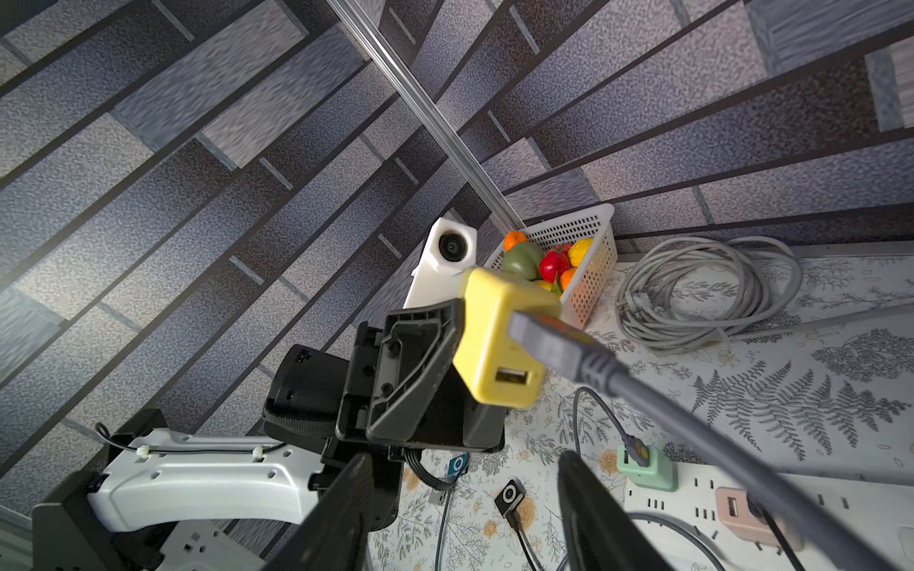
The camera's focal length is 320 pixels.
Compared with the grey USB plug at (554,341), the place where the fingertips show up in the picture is lower.
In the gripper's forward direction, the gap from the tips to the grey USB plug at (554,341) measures 7 millimeters.
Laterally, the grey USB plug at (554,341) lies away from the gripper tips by 24 millimeters to the right.
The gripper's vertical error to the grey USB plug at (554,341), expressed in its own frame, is 38 millimeters up.
